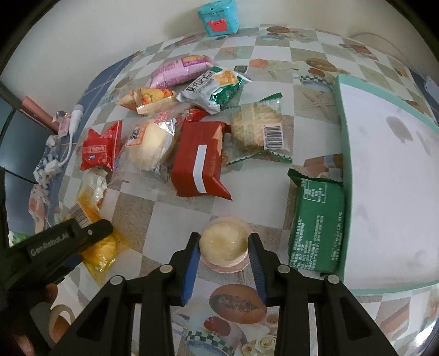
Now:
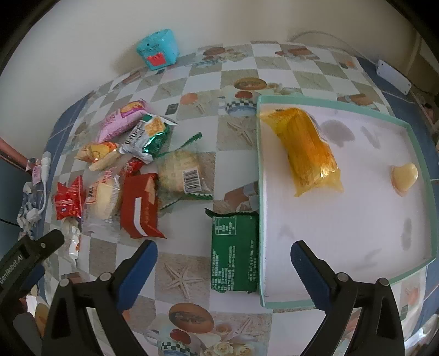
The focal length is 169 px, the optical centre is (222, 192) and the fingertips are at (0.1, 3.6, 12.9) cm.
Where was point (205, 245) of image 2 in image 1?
[278, 215]
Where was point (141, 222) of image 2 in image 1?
[203, 173]
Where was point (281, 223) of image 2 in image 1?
[359, 201]
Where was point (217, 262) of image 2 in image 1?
[302, 232]
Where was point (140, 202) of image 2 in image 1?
[205, 150]
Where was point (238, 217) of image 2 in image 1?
[328, 184]
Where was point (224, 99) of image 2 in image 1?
[298, 72]
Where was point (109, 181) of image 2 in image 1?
[163, 123]
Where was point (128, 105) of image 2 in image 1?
[190, 56]
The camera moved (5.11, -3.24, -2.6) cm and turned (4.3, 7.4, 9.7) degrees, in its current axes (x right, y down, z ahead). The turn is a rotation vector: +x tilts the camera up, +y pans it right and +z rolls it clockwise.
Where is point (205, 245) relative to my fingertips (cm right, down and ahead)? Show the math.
In image 1: (278, 215)
Lens distortion: small
Corrected for the turn = (278, 215) rotated by (-4.3, -7.4, -9.7) degrees = (259, 219)
Disparity in x = 259 − 205 = 54 px
Pixels from centre = 259 − 222 = 37 px
Depth = (focal length × move right − pixels from centre × move ahead) / disparity = (169 × 5.11 − 37 × (-2.6)) / 54 = (863.59 − (-96.2)) / 54 = 959.79 / 54 = 17.8 cm
Right of the camera ≈ -1.8 cm
Down from the camera ≈ 5.8 cm
Offset = (right, down, depth) − fingertips = (-1.8, 5.8, 17.8) − (0.1, 3.6, 12.9) = (-1.9, 2.2, 4.9) cm
Is that point where the fingertips would close? no
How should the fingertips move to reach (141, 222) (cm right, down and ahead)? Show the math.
In image 1: (203, 173)
Lens distortion: too large to triangulate
Depth ≈ 16.1 cm
Right of the camera ≈ -8.5 cm
Down from the camera ≈ 3.1 cm
Offset = (right, down, depth) − fingertips = (-8.5, 3.1, 16.1) − (0.1, 3.6, 12.9) = (-8.6, -0.5, 3.2) cm
Is that point where the fingertips would close? no
